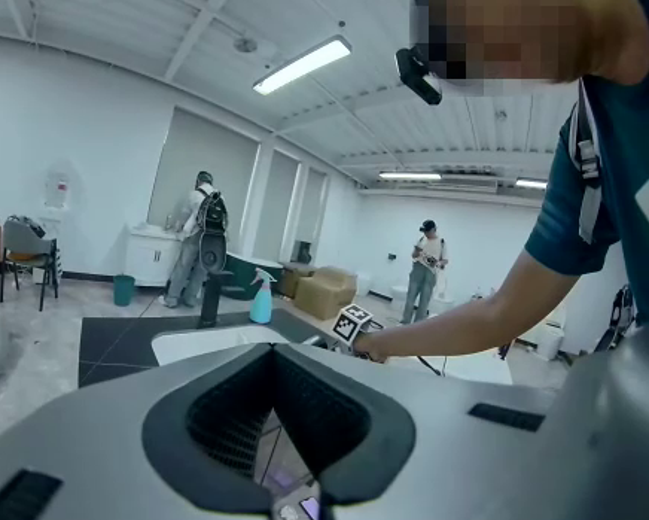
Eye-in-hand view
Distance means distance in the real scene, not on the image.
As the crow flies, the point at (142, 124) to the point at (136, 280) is 2.03 m.
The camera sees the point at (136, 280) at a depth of 2.00 m.
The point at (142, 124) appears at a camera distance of 1.94 m.
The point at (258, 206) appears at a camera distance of 3.64 m.
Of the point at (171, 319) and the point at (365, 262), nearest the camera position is the point at (171, 319).
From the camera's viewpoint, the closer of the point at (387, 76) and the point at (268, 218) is the point at (387, 76).
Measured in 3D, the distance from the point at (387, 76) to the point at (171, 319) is 2.80 m.
